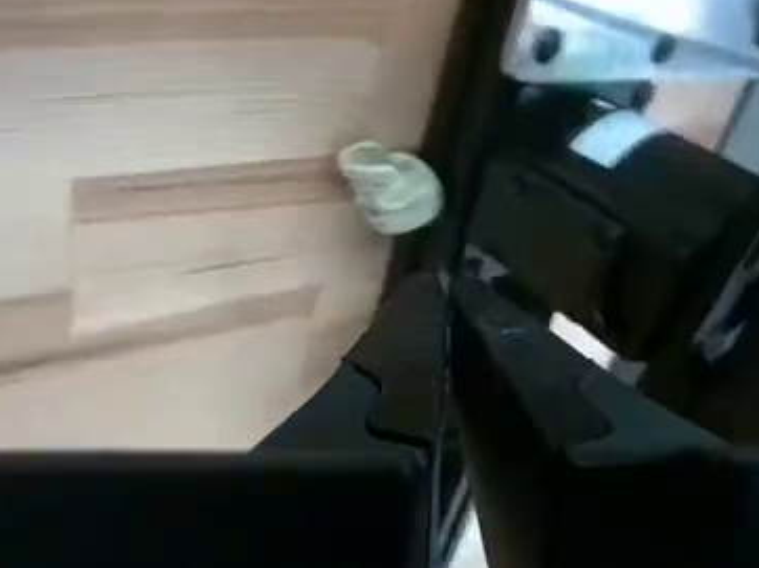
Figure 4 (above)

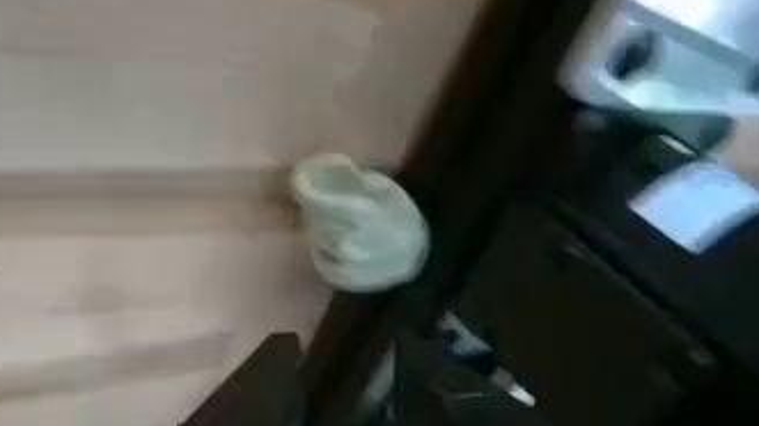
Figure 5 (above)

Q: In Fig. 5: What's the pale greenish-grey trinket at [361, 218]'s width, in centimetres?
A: 2.1 cm
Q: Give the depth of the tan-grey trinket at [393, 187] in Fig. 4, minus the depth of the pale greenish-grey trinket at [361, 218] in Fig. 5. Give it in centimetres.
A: 4.9 cm
